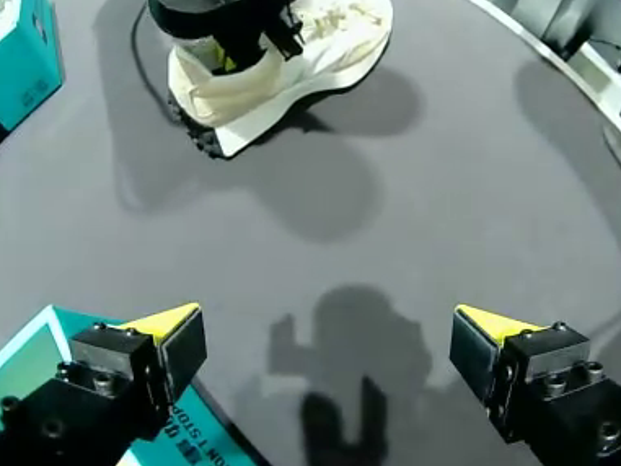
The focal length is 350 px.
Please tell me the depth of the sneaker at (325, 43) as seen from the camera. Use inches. 12.0 inches
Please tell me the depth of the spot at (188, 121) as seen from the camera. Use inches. 13.1 inches
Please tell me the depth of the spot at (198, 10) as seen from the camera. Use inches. 6.7 inches
